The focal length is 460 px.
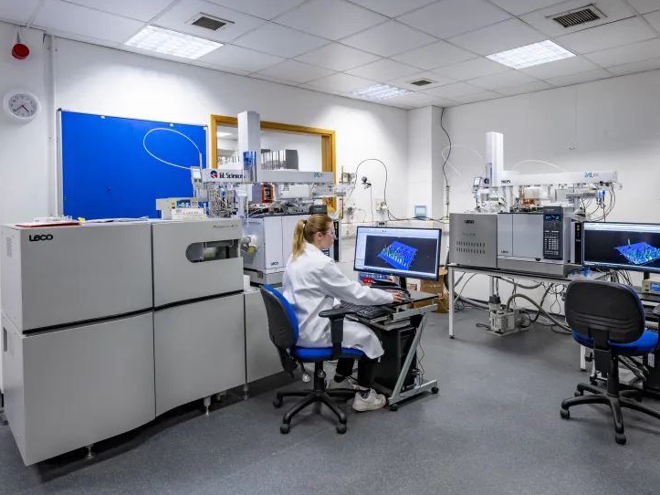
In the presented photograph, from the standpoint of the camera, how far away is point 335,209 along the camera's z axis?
5098mm

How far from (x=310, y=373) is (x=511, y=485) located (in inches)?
64.0

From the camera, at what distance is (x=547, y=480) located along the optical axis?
1984 millimetres

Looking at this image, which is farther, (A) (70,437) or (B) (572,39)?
(B) (572,39)

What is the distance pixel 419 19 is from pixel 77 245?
244 centimetres

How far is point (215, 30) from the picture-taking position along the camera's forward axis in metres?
3.20

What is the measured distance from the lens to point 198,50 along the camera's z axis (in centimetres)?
362

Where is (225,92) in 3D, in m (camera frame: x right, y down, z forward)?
(-0.93, -1.39, 4.21)

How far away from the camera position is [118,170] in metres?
3.60

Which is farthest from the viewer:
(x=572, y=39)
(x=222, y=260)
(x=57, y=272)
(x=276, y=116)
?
(x=276, y=116)

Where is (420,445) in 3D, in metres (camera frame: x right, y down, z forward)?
(0.46, 1.00, 2.33)

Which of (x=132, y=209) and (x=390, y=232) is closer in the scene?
(x=390, y=232)

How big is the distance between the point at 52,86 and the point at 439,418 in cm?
335

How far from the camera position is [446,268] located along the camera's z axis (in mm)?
4548

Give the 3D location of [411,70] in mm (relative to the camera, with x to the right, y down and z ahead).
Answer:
(741, -1603, 4170)

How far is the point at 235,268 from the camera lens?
111 inches

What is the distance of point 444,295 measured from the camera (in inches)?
202

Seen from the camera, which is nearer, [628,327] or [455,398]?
[628,327]

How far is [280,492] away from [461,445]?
0.93 m

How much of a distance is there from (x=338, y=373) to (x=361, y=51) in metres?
2.46

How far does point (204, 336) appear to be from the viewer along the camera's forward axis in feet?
8.87

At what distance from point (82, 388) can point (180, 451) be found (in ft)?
1.84

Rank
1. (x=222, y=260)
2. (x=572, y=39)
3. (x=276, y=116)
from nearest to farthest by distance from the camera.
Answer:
(x=222, y=260) → (x=572, y=39) → (x=276, y=116)
